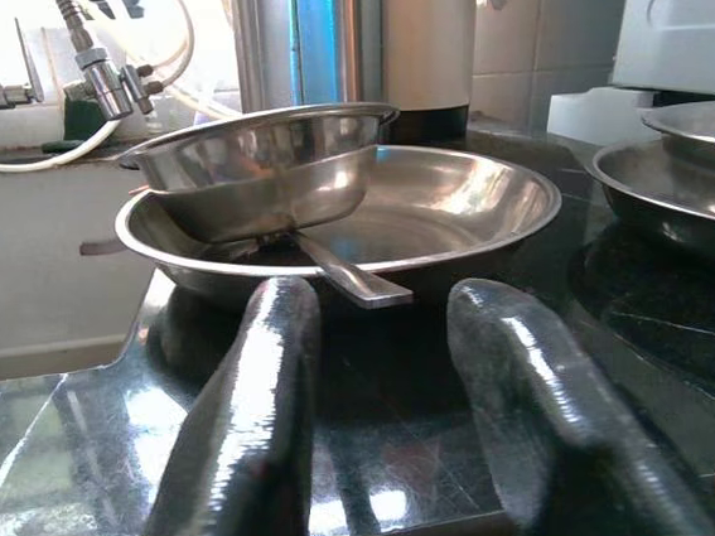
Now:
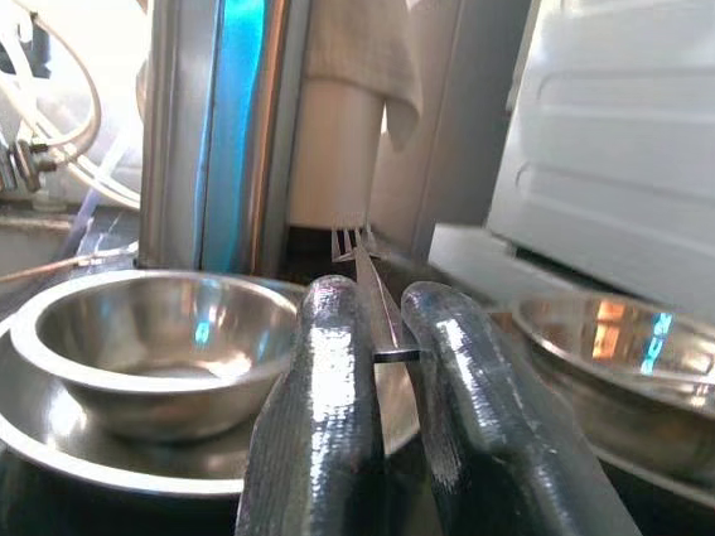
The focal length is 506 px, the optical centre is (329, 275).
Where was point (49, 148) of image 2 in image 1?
[154, 69]
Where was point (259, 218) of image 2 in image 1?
[357, 96]
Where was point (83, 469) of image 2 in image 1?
[221, 271]
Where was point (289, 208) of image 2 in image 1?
[387, 83]
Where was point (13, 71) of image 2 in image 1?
[113, 16]
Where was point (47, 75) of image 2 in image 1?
[141, 13]
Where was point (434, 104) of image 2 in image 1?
out of view
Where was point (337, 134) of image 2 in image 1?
[428, 3]
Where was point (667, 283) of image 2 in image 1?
out of view
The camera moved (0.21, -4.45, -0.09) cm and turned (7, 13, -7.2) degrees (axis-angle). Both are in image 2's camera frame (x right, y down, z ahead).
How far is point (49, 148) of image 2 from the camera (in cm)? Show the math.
Same point in image 1: (154, 69)
Lens distortion: small
With the camera's turn undone = (154, 69) rotated by (-7, -13, 7.2) degrees = (51, 92)
Disparity in y = 92 - 148 = -56 px
Pixels from centre = 92 - 275 = -183 px
Depth = (focal length * move down - pixels from centre * move ahead) / disparity = (506 * (-4.45) - (-183) * (-0.09)) / (-56) = (-2251.7 - 16.47) / (-56) = -2268.17 / (-56) = 40.5 cm
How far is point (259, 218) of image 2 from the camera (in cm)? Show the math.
Same point in image 1: (357, 96)
Lens distortion: small
With the camera's turn undone = (357, 96) rotated by (-7, -13, 7.2) degrees = (261, 159)
Disparity in y = 159 - 218 = -59 px
Pixels from centre = 159 - 275 = -116 px
Depth = (focal length * move down - pixels from centre * move ahead) / disparity = (506 * (-4.45) - (-116) * (-0.09)) / (-59) = (-2251.7 - 10.44) / (-59) = -2262.14 / (-59) = 38.3 cm
